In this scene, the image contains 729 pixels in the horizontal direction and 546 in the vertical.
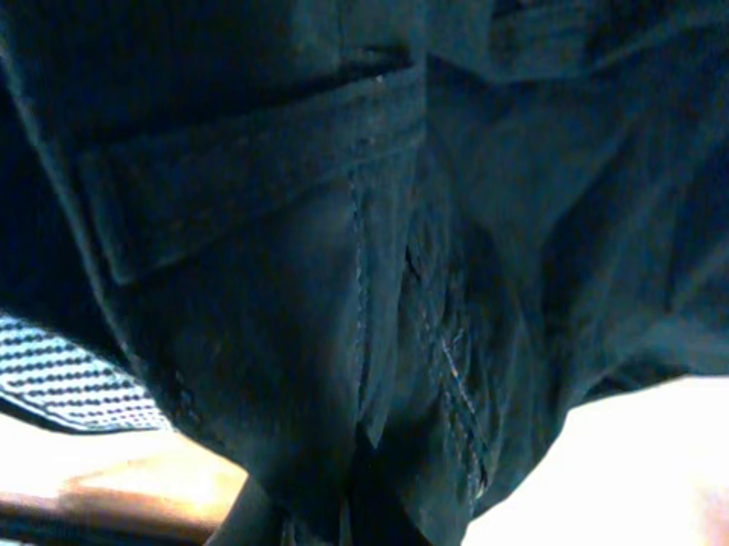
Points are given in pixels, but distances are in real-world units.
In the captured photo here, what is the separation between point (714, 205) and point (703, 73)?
2.31 inches

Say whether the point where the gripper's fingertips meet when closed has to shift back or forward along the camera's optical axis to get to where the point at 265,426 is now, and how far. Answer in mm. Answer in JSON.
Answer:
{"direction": "back", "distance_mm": 19}

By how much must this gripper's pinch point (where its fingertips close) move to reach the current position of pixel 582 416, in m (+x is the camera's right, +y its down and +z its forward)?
(0.134, 0.049, 0.200)

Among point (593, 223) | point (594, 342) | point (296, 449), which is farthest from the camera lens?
point (594, 342)

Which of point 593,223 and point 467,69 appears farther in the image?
point 593,223

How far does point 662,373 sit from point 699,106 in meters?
0.146

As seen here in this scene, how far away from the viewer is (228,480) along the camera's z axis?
307mm

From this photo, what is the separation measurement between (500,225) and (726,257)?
4.19 inches

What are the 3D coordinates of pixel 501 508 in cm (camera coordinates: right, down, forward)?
(9.0, 15.6, 33.1)

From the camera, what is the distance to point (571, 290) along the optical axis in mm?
247

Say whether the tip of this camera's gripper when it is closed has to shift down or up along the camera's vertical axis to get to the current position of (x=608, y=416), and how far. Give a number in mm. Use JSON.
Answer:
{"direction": "down", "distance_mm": 49}

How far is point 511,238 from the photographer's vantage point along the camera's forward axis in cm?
23.5

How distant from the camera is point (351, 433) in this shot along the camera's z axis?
88mm

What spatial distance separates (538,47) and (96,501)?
1.189 feet

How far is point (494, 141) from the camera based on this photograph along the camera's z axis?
0.215 metres

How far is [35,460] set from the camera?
0.291 metres

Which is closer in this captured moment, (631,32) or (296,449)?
(296,449)

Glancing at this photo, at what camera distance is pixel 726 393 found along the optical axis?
0.292 m

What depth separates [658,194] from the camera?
23.2cm

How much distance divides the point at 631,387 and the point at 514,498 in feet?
0.343

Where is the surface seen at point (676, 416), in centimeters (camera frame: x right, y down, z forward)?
(18.0, 8.3, 29.8)

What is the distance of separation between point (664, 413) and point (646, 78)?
19.1 centimetres

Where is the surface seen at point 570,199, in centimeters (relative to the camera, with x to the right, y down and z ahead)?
(9.3, -3.4, 23.3)

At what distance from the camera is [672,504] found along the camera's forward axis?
0.337 meters

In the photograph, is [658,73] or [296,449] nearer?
[296,449]

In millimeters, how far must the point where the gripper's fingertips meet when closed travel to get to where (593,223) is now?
189

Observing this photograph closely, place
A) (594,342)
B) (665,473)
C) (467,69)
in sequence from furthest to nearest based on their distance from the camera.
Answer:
(665,473)
(594,342)
(467,69)
